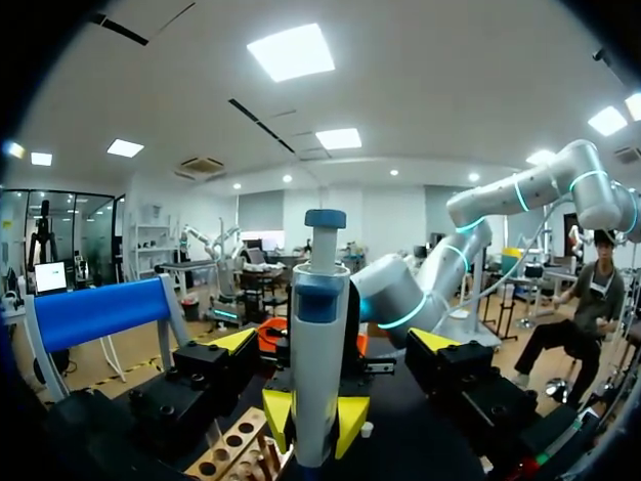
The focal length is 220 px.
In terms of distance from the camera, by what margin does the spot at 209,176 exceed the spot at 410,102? 2.47 meters
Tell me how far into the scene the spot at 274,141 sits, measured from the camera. 3.11 meters
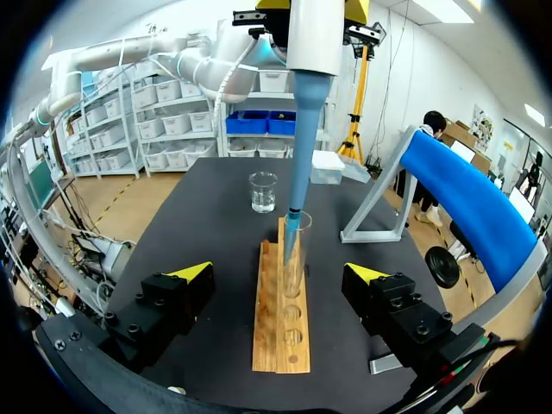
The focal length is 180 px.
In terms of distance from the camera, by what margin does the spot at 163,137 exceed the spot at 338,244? 1.37 meters
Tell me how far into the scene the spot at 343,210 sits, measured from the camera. 0.47 meters
